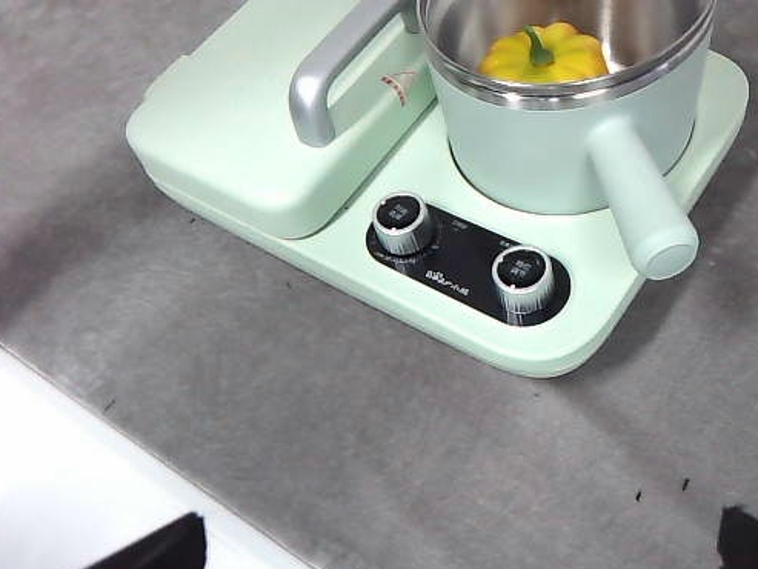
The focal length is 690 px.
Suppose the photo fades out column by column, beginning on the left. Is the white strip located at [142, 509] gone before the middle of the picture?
yes
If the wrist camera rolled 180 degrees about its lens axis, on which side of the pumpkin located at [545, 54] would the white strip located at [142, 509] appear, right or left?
right
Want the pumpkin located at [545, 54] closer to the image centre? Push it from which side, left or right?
right
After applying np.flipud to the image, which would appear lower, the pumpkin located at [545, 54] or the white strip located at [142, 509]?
the pumpkin
